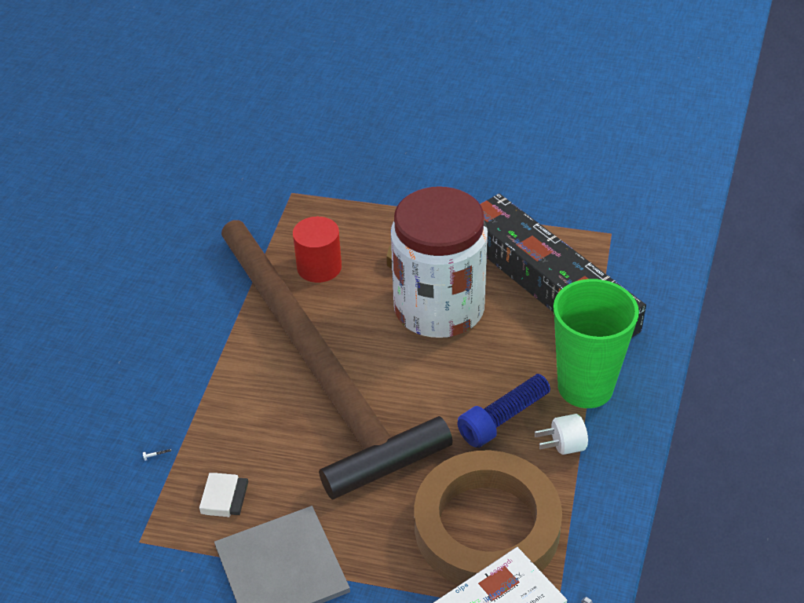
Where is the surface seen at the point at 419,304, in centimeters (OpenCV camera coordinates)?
(1.6, 0.2, 105.0)

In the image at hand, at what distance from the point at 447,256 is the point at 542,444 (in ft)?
0.581

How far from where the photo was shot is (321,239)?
1.111m

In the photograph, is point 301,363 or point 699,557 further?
point 699,557

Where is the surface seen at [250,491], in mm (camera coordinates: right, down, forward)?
(-123, 155, 968)

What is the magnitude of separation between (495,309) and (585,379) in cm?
14.6

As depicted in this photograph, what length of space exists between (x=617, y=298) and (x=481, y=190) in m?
0.280

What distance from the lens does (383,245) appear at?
1171 mm

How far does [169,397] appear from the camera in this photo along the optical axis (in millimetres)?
1040

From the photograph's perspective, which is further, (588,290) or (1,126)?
(1,126)

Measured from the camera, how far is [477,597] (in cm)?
79.7

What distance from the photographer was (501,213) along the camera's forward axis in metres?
1.145

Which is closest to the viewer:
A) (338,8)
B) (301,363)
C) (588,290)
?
(588,290)

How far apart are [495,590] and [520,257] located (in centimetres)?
38.6

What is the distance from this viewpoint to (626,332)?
948mm

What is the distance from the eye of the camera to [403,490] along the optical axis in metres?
0.965

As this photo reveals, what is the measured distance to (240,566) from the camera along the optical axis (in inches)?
35.89
